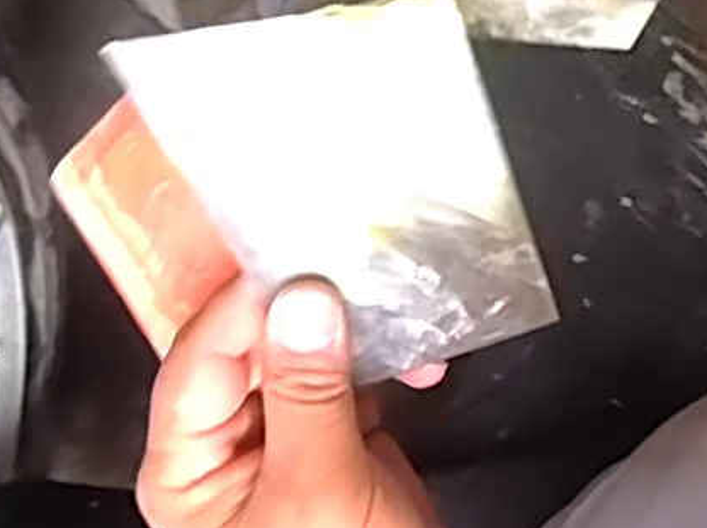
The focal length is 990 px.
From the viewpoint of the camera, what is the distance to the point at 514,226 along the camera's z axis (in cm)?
26.4

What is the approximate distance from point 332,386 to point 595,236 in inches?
9.62

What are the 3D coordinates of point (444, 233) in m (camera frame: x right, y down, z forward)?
(0.024, -0.008, 0.262)

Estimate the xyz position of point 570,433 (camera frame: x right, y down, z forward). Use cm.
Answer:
(10.6, 8.3, 48.5)

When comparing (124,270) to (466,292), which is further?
(124,270)

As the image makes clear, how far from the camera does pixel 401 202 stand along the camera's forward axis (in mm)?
255

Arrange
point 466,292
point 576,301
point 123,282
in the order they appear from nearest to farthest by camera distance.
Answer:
point 466,292, point 123,282, point 576,301

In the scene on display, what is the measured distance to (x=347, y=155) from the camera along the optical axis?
242 millimetres

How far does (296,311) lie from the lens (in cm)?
26.5

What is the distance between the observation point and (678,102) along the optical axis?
47.8cm

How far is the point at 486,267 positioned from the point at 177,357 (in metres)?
0.09

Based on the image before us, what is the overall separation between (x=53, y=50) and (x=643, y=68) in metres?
0.51

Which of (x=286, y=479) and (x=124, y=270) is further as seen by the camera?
(x=124, y=270)

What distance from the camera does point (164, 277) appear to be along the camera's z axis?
0.30 meters

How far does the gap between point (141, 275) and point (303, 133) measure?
9.4cm

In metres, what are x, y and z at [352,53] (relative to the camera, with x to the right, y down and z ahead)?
(0.000, -0.047, 0.221)

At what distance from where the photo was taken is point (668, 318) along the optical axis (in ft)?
1.54

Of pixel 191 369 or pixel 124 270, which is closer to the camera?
pixel 191 369

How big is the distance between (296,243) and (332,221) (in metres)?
0.01

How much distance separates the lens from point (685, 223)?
0.47 metres

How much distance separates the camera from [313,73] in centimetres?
22.4

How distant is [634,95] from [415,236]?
255 mm

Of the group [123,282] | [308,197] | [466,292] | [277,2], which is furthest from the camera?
[277,2]
